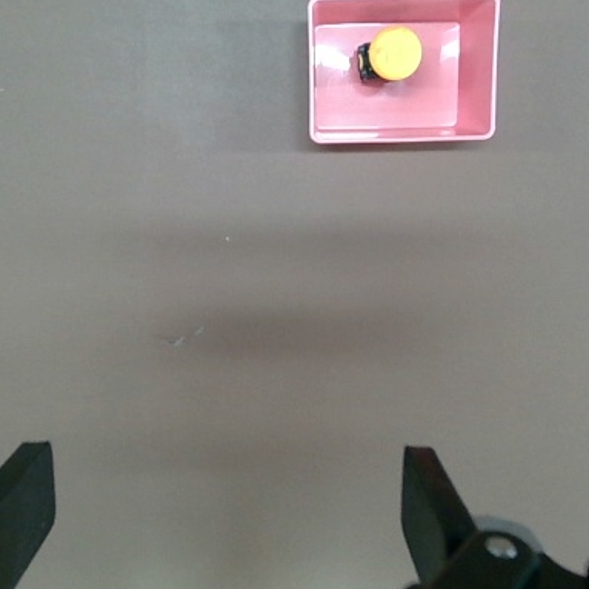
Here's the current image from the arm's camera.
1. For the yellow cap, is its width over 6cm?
No
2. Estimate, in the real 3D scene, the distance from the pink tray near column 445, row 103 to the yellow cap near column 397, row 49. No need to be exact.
About 11cm apart.
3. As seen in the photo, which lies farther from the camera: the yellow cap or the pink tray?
Farther: the pink tray
